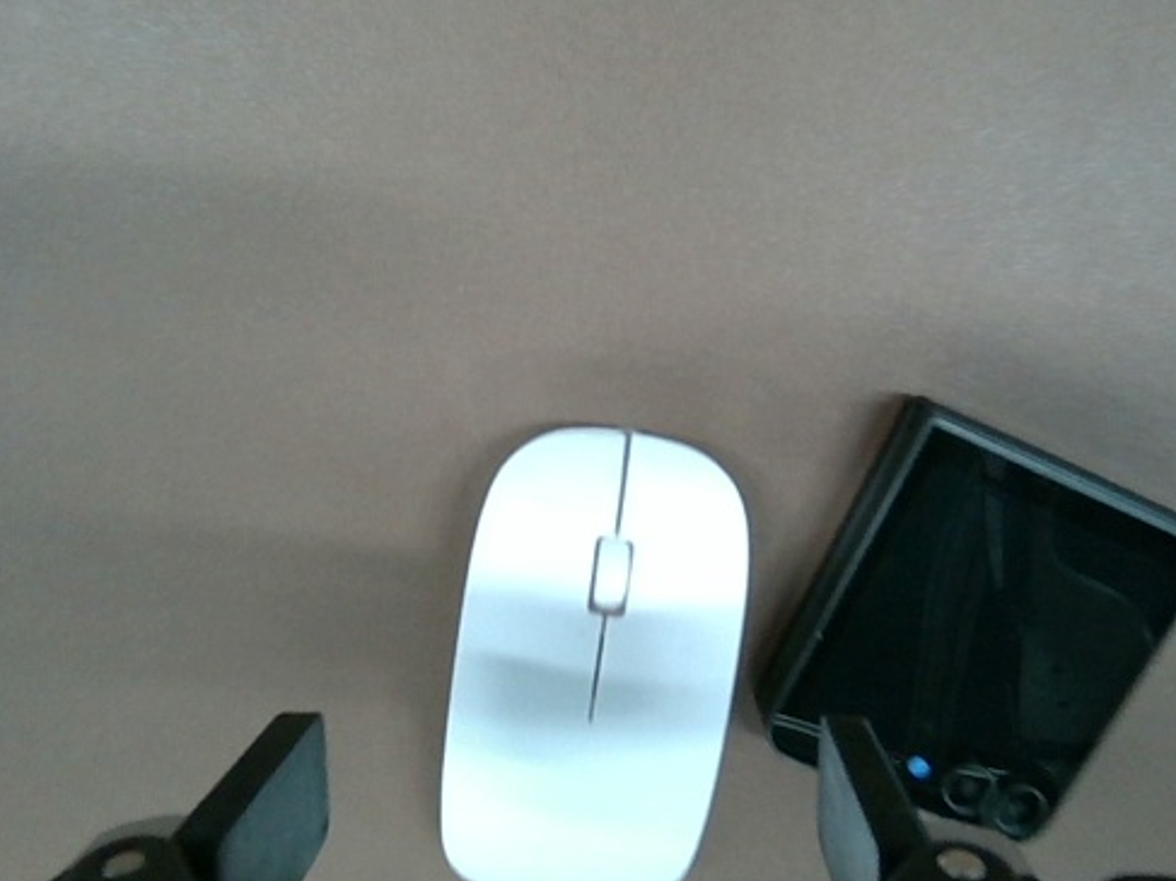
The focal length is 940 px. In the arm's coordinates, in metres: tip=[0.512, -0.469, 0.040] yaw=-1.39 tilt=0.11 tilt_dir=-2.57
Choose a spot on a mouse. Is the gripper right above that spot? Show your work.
Mouse: at (602, 667)
Spot straight below the gripper: (574, 719)
Offset right in the image ≈ 0.005 m
Offset up in the image ≈ 0.011 m
Image right, in the arm's axes = (cos(yaw), sin(yaw)) = (cos(-1.39), sin(-1.39)) = (0.180, -0.984)
Image up, in the arm's axes = (-sin(yaw), cos(yaw)) = (0.984, 0.180)
Move = offset right × image right + offset up × image up = 0.005 × (0.180, -0.984) + 0.011 × (0.984, 0.180) = (0.012, -0.003) m
Target = tip + move = (0.512, -0.469) + (0.012, -0.003) = (0.524, -0.472) m
Distance to move = √(0.012² + (-0.003)²) = 0.012 m
Lined up (within 0.02 m)? 0.012 < 0.02, so yes
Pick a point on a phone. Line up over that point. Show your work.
Phone: at (984, 609)
Spot straight below the gripper: (574, 719)
Offset right in the image ≈ 0.084 m
Offset up in the image ≈ 0.018 m
Image right, in the arm's axes = (cos(yaw), sin(yaw)) = (cos(-1.39), sin(-1.39)) = (0.180, -0.984)
Image up, in the arm's axes = (-sin(yaw), cos(yaw)) = (0.984, 0.180)
Move = offset right × image right + offset up × image up = 0.084 × (0.180, -0.984) + 0.018 × (0.984, 0.180) = (0.033, -0.079) m
Target = tip + move = (0.512, -0.469) + (0.033, -0.079) = (0.545, -0.548) m
Distance to move = √(0.033² + (-0.079)²) = 0.086 m
Lined up before moving (within 0.02 m)? 0.086 ≥ 0.02, so no
